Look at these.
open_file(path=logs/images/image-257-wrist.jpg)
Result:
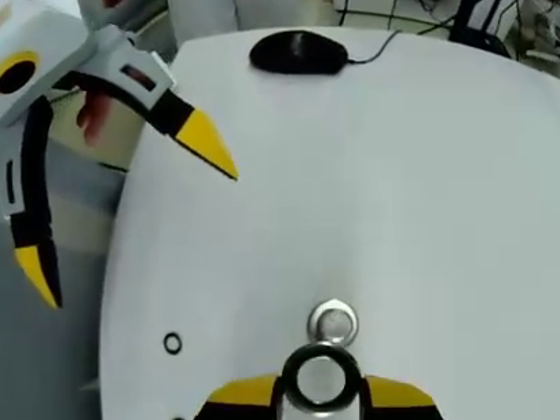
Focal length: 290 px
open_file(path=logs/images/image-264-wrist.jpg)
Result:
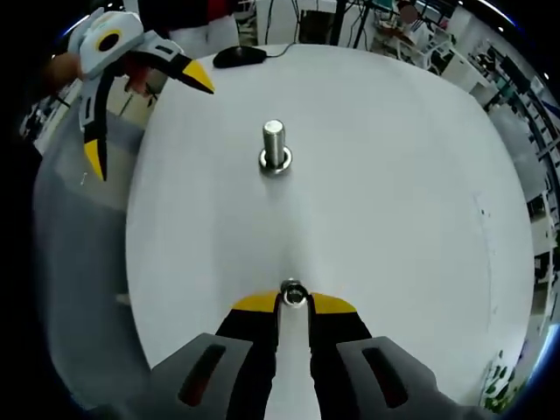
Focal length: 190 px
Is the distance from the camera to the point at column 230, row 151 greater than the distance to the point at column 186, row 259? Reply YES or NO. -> YES
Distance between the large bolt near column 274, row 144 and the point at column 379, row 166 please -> 14.1 cm
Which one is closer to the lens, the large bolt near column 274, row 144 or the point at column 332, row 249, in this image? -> the large bolt near column 274, row 144
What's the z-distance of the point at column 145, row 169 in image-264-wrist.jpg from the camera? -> 20.9 cm
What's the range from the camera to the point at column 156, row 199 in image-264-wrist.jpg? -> 19.6 cm
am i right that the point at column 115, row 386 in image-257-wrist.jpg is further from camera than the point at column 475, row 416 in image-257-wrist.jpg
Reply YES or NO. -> YES
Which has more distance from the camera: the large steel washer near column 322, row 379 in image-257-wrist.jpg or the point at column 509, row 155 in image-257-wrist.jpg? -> the point at column 509, row 155 in image-257-wrist.jpg
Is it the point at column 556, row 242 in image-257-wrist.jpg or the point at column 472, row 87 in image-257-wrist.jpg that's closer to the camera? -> the point at column 556, row 242 in image-257-wrist.jpg
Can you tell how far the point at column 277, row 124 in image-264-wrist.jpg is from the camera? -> 14.5 cm
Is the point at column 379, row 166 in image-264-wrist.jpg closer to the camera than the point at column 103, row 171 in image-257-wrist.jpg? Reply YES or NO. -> YES
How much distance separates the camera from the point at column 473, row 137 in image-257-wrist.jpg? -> 25.2 cm
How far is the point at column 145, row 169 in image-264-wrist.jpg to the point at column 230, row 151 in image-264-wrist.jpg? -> 13.7 cm
